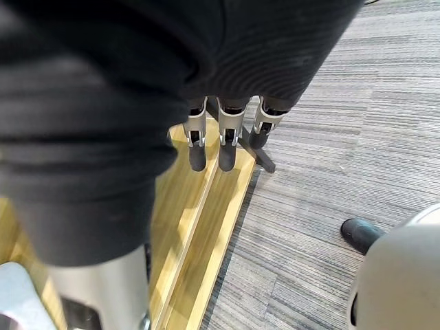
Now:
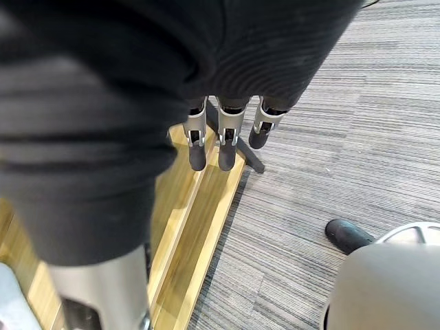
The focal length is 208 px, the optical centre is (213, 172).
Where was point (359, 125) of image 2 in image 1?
[373, 121]
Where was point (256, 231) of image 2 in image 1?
[268, 231]
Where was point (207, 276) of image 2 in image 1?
[219, 277]
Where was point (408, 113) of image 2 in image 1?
[424, 107]
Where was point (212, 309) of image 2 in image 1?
[224, 310]
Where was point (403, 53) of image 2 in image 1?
[416, 47]
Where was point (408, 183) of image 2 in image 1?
[427, 180]
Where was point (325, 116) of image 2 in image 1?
[337, 113]
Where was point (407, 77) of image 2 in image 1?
[421, 71]
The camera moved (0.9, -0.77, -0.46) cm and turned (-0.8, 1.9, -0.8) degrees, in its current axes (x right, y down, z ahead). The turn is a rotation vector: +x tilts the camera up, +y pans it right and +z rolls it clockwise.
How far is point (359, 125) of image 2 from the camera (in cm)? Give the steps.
In image 1: (373, 121)
Lens distortion: small
Corrected for the turn = (373, 121) rotated by (0.8, -1.9, 0.8) degrees = (363, 121)
Disparity in x = 363 − 359 = 4 px, too small to triangulate
Estimated depth ≈ 51.6 cm
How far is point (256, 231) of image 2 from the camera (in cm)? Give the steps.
In image 1: (268, 231)
Lens distortion: small
Corrected for the turn = (268, 231) rotated by (0.8, -1.9, 0.8) degrees = (260, 228)
Disparity in x = 260 − 256 = 4 px, too small to triangulate
Estimated depth ≈ 58.0 cm
